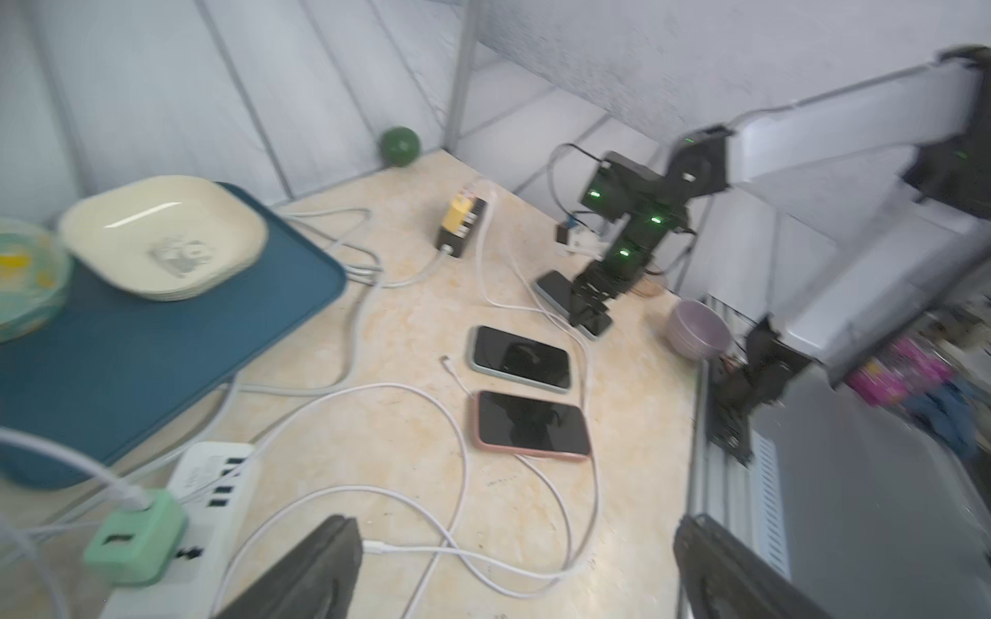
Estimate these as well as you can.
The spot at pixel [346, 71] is 0.14 metres above the table.
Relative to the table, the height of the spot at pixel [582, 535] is 0.00 metres.
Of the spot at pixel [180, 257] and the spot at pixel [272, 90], the spot at pixel [180, 257] is lower.
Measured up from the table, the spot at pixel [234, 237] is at 0.04 metres.
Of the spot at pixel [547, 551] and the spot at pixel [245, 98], the spot at pixel [547, 551] is lower.
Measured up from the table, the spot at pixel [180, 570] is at 0.03 metres.
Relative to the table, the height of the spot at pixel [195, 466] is 0.03 metres.
